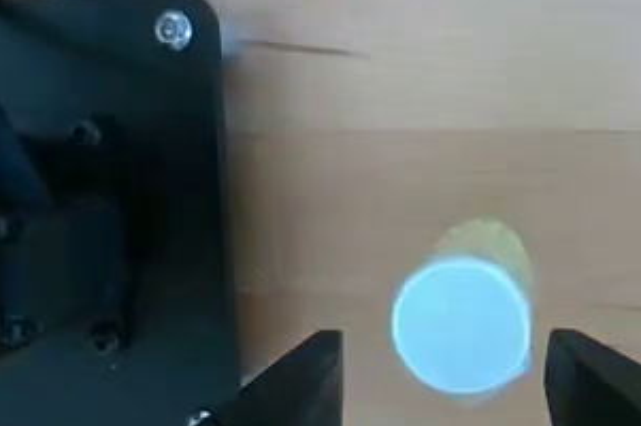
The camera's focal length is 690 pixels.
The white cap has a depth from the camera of 13 cm.
